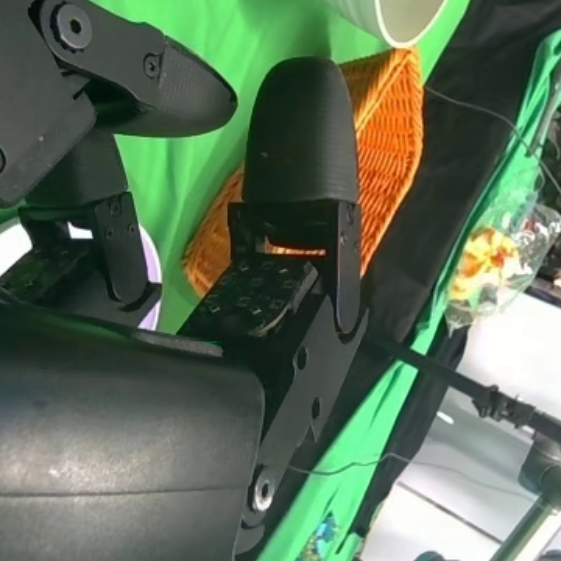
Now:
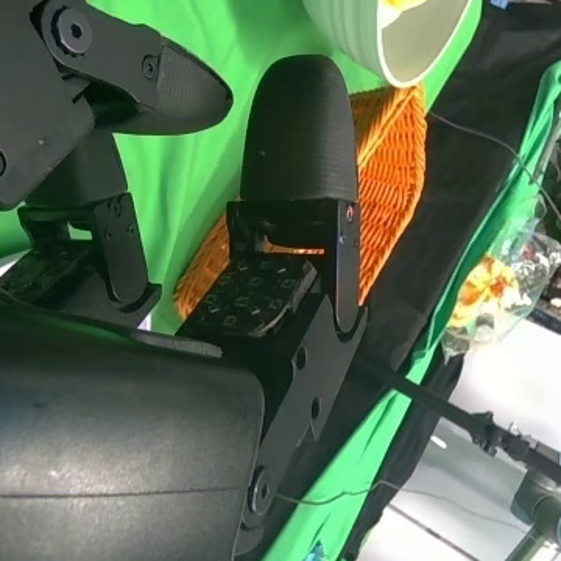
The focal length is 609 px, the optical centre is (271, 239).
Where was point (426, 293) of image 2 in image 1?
[427, 267]
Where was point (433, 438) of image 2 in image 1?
[440, 414]
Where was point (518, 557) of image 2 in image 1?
[526, 526]
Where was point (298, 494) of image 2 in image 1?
[308, 465]
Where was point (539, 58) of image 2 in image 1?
[534, 30]
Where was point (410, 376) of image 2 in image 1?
[415, 347]
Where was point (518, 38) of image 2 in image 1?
[512, 11]
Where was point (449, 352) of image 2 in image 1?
[453, 325]
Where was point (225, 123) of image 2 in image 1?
hidden
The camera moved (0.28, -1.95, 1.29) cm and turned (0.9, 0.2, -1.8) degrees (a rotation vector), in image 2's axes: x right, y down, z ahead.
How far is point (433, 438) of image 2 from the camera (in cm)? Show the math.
Match in image 1: (440, 414)
Lens distortion: small
Without the rotation = (440, 414) rotated by (-0.9, -0.2, 1.8) degrees = (433, 429)
Parallax in y = 429 - 438 = -9 px, too small to triangulate
Estimated depth: about 154.1 cm
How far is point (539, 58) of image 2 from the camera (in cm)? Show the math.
Match in image 1: (534, 30)
Lens distortion: small
Without the rotation = (534, 30) rotated by (-0.9, -0.2, 1.8) degrees = (536, 49)
Parallax in y = 49 - 58 = -9 px, too small to triangulate
Estimated depth: about 107.5 cm
